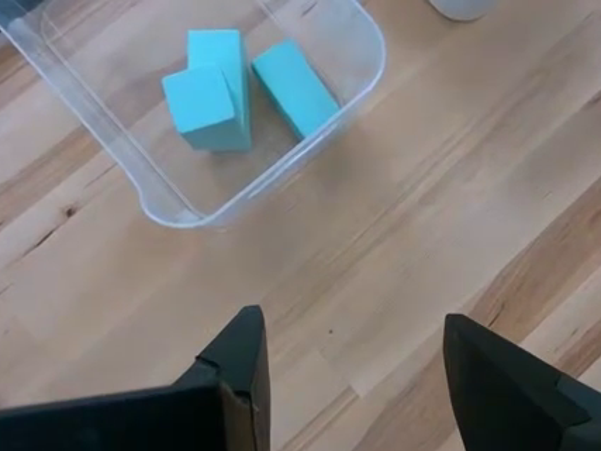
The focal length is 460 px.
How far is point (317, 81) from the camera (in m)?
0.274
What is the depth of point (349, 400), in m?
0.286
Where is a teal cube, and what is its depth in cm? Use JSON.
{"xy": [196, 89], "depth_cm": 22.8}
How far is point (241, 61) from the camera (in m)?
0.260
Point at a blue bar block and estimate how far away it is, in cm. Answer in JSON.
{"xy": [214, 44], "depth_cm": 25.5}
